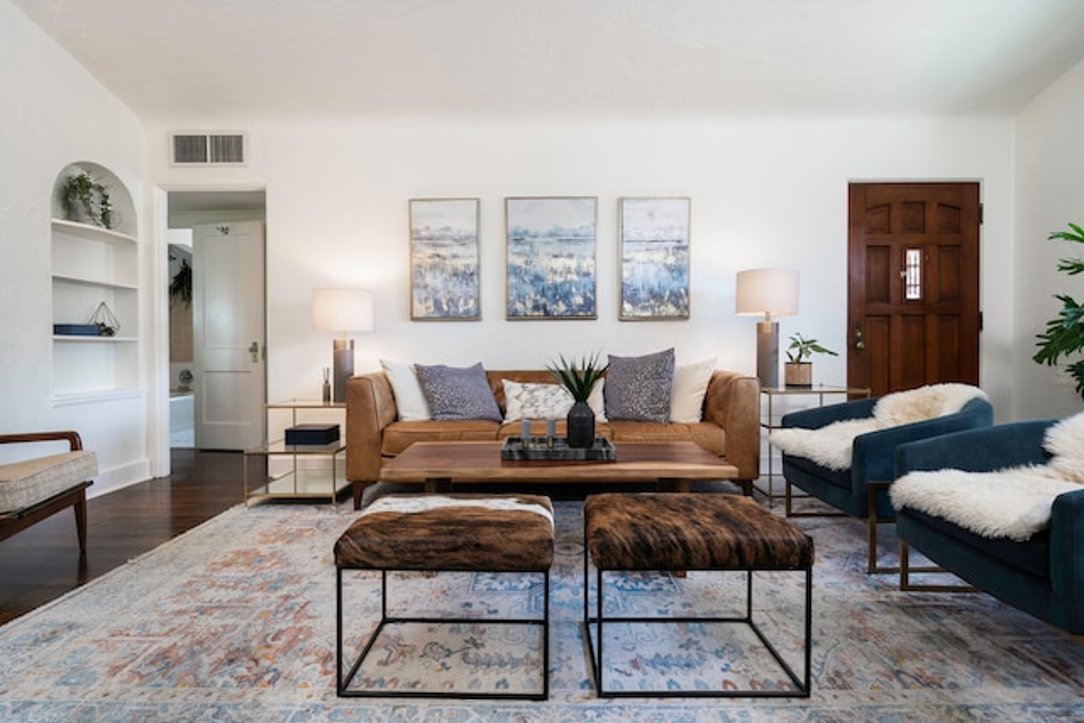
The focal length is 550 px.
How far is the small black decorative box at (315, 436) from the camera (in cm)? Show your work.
Endpoints: (284, 435), (340, 435)
Physical size ≈ 33.2 cm
Size in pixels = 340 − 284 = 56 px
Distance = focal length × physical size / size in pixels = 550 × 33.2 / 56 = 326.1 cm
